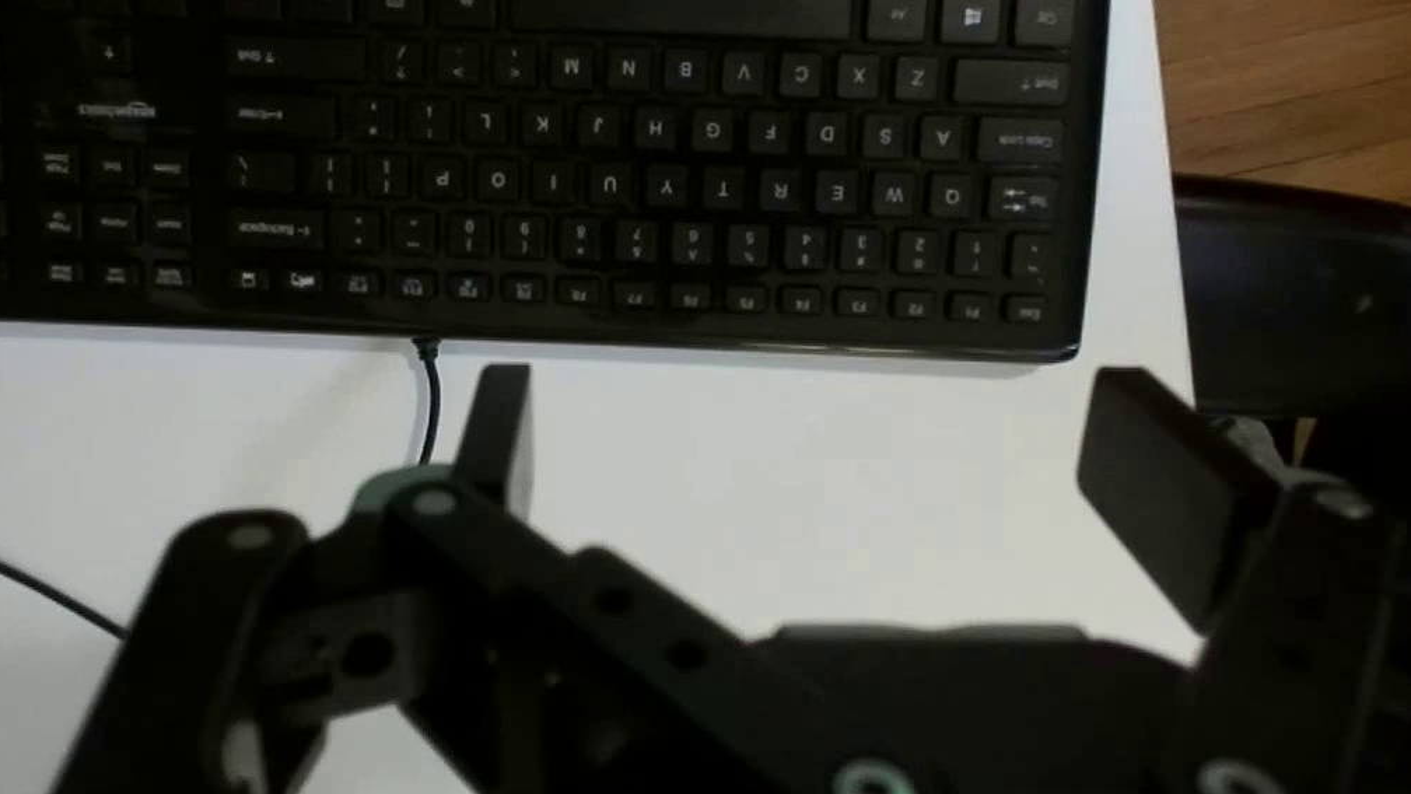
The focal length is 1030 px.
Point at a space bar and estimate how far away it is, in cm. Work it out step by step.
Position in the image: (560, 6)
Edges: (513, 3), (850, 14)
Size in pixels = √((850 − 513)² + (14 − 3)²) = 337 px
Physical size ≈ 11.0 cm
Distance = focal length × physical size / size in pixels = 1030 × 11.0 / 337 = 33.6 cm
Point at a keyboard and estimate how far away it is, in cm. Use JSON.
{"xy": [522, 135], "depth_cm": 34.4}
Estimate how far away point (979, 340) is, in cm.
34.9
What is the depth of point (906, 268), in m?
0.344
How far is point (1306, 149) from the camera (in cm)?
110.1
